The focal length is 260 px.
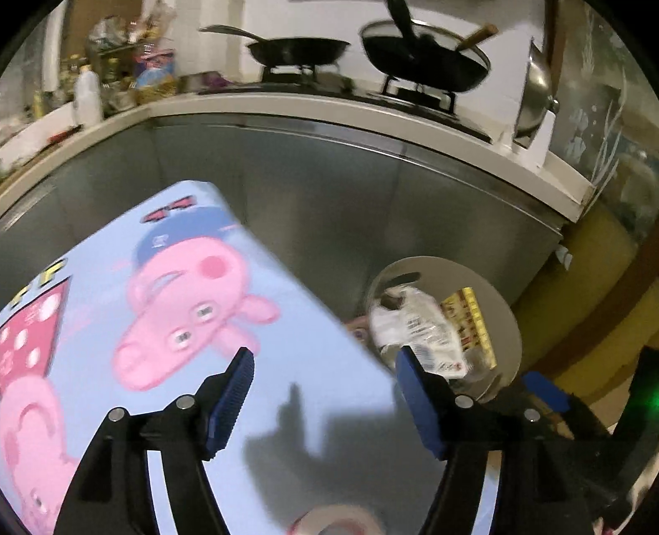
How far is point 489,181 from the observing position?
14.87 inches

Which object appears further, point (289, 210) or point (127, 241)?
point (289, 210)

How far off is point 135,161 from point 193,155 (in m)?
0.225

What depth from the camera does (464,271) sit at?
1.107 feet

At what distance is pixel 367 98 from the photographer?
43.3 cm

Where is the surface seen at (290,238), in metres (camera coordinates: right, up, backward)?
(-0.103, 0.077, -0.666)

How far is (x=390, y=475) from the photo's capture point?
0.447 feet

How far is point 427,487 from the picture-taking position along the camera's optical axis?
12.9cm

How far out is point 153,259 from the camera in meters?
0.241

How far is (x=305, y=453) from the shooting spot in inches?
5.67

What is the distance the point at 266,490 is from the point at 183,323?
0.512ft

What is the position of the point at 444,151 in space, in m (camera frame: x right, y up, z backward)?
(0.197, 0.202, -0.376)

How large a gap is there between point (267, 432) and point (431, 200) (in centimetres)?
45.9

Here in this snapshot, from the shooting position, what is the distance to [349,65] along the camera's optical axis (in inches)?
29.38

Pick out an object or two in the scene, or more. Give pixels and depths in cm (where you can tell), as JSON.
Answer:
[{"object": "tape roll", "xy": [336, 523]}, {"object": "cartoon-print tabletop", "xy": [119, 290], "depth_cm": 20.7}]

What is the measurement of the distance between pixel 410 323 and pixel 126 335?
0.294 m

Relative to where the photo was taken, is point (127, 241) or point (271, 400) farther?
point (127, 241)

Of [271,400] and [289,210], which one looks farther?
[289,210]
